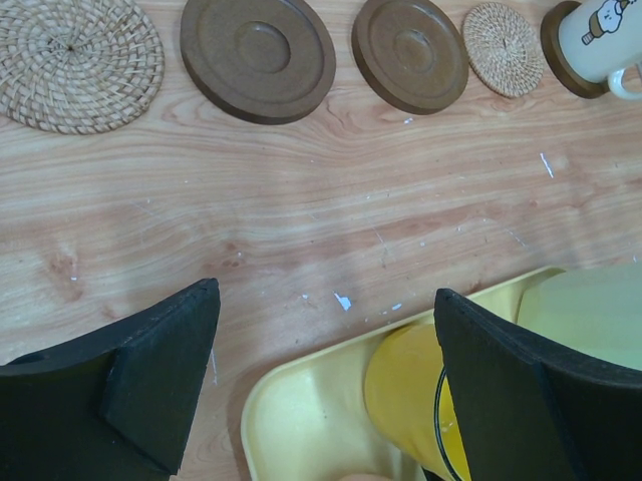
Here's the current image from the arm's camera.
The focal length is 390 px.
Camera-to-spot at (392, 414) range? 22.3 centimetres
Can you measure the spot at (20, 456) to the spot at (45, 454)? 0.5 centimetres
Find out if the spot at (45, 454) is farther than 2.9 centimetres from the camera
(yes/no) yes
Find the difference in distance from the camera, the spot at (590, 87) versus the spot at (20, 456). 34.8 centimetres
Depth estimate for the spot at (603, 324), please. 25.8 centimetres
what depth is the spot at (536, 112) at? 38.2 centimetres
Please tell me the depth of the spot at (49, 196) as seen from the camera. 21.7 centimetres
